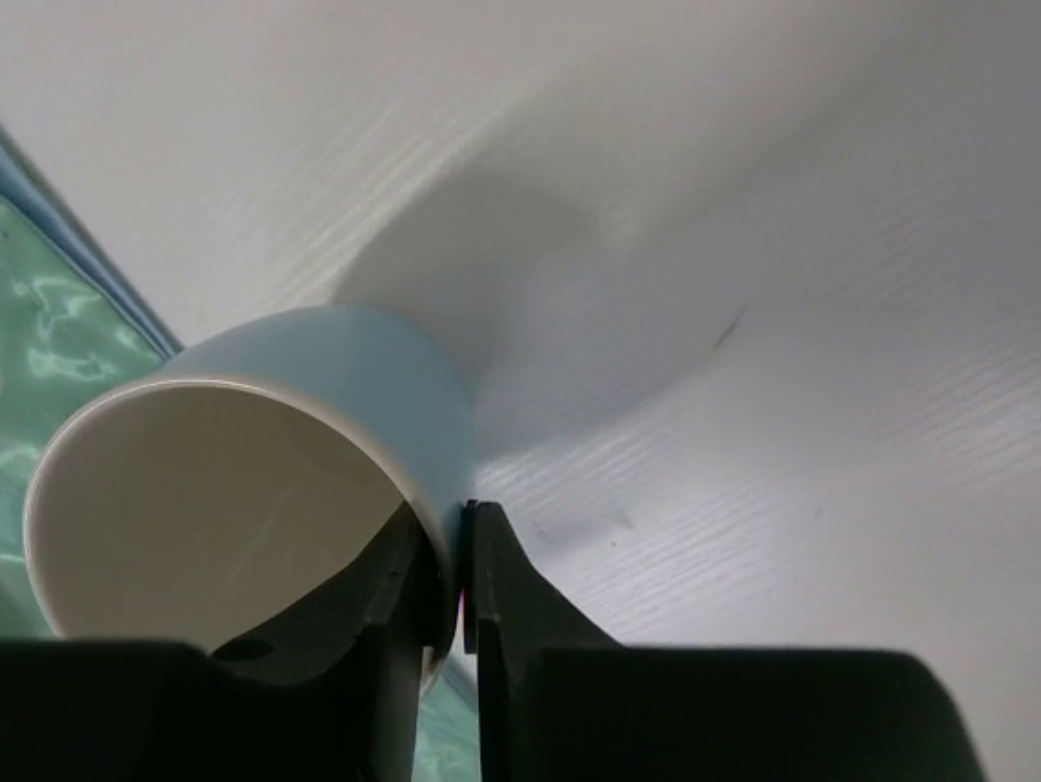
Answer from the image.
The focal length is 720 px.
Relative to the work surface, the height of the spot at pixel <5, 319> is 0.0 cm.
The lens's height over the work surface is 19.5 cm.
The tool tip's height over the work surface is 7.3 cm.
